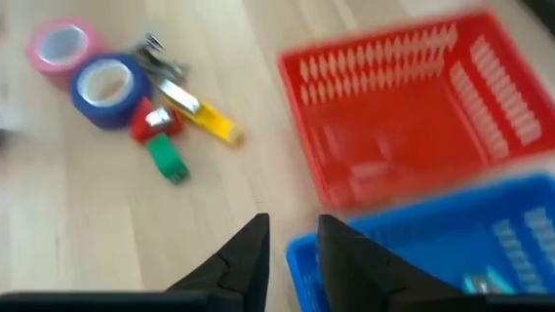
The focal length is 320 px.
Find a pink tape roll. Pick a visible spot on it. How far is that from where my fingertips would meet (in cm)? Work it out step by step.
Where the fingertips would meet: pixel (296, 228), depth: about 10.9 cm
Pink tape roll: pixel (67, 42), depth: about 29.0 cm
Ahead = object depth - fingertip depth = 29.0 - 10.9 = 18.1 cm
Right of the fingertips: about -19.4 cm
Down from the fingertips: about -14.1 cm
Distance = sqrt(ahead^2 + right^2 + down^2) = sqrt(18.1^2 + (-19.4)^2 + (-14.1)^2) = 30.0 cm
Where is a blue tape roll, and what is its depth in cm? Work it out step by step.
Location: (110, 84)
Edge pixels: (86, 115), (135, 60)
Apparent size = sqrt((135 - 86)^2 + (115 - 60)^2) = 74 px
Physical size: about 6.0 cm
Distance from the camera = focal length * physical size / apparent size = 320 * 6.0 / 74 = 25.9 cm
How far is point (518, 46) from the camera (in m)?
0.27
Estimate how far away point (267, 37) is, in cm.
29.3
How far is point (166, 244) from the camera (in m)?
0.23
